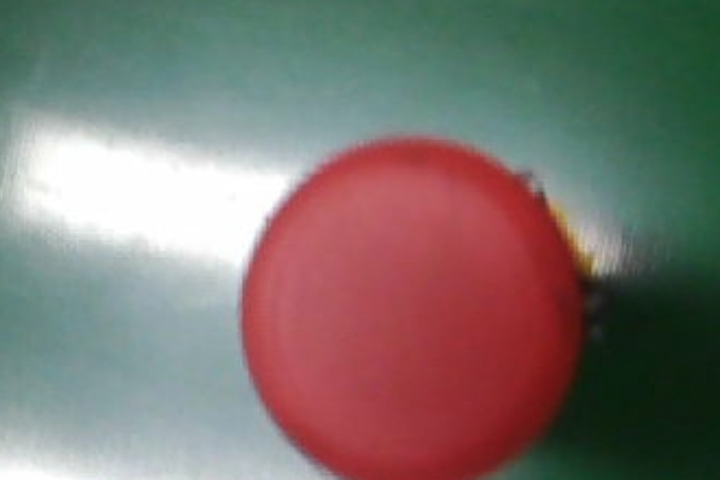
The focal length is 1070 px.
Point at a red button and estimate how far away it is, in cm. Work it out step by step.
Pixel: (413, 302)
Edge pixels: (291, 438), (535, 194)
Span in the image = √((535 - 291)² + (438 - 194)²) = 345 px
True span ≈ 3.0 cm
Depth = focal length × true span / span in the image = 1070 × 3.0 / 345 = 9.3 cm
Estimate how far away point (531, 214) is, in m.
0.094
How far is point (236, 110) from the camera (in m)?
0.196
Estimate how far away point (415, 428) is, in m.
0.092
